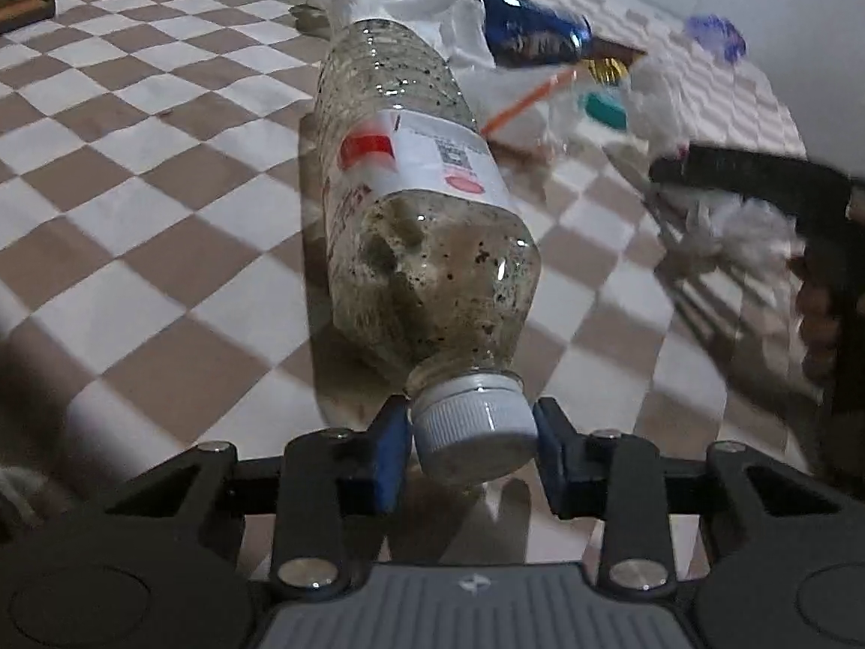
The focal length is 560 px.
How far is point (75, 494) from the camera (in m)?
0.121
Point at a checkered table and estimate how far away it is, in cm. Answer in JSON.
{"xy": [121, 152], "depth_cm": 22.2}
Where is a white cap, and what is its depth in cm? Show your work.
Location: (471, 434)
Edge pixels: (415, 444), (531, 415)
Span in the image = √((531 − 415)² + (444 − 415)²) = 120 px
True span ≈ 2.6 cm
Distance from the camera = focal length × true span / span in the image = 560 × 2.6 / 120 = 12.1 cm
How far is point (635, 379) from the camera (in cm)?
22.8
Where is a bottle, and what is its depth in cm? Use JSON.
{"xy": [411, 183], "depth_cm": 15.2}
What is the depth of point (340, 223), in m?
0.159
